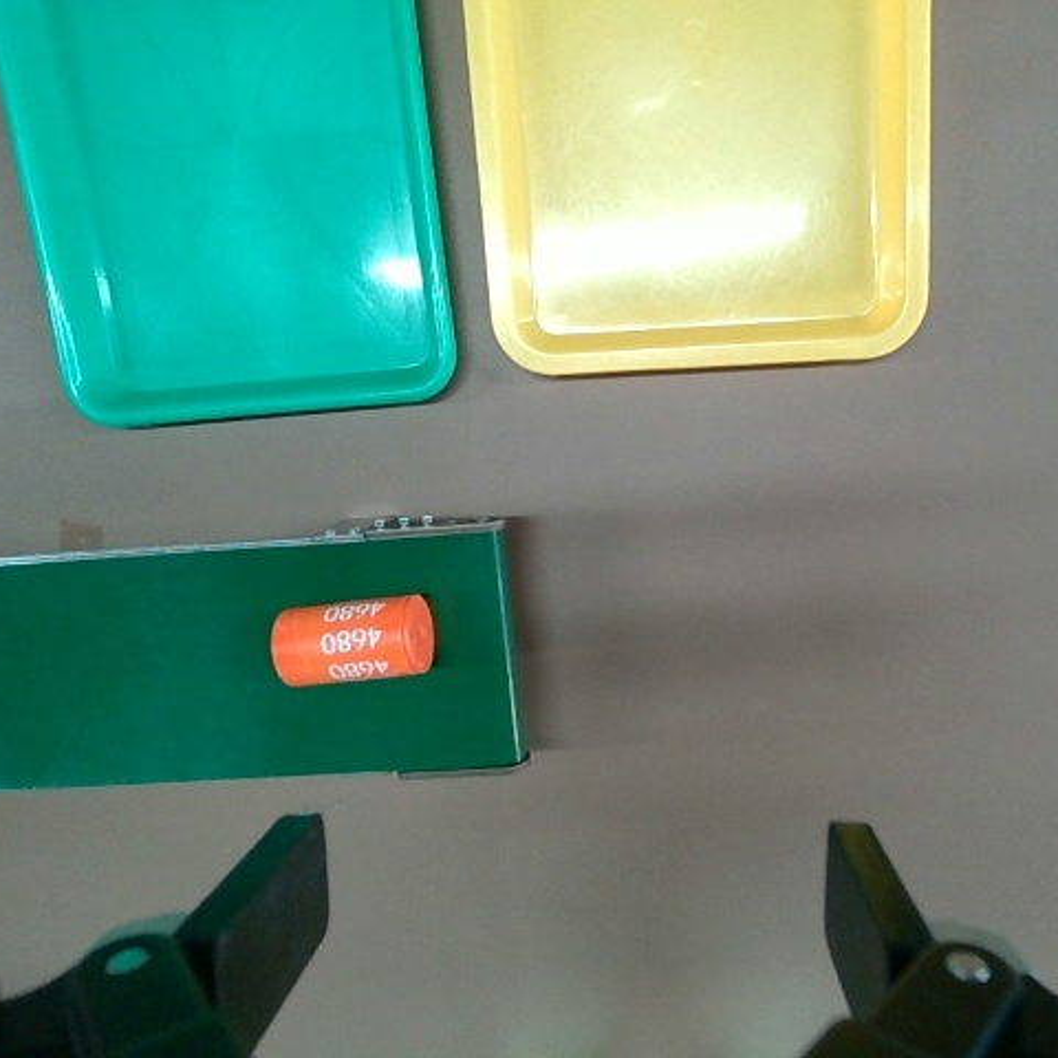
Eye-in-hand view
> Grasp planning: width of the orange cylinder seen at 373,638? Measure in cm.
The orange cylinder seen at 373,638: about 4.6 cm.
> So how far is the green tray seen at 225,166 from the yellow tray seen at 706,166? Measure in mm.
Somewhere around 302 mm.
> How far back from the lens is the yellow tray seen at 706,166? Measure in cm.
Estimated at 52.5 cm.
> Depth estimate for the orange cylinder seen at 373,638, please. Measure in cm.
The depth is 49.1 cm.
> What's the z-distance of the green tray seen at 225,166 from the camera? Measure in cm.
It's 53.2 cm away.
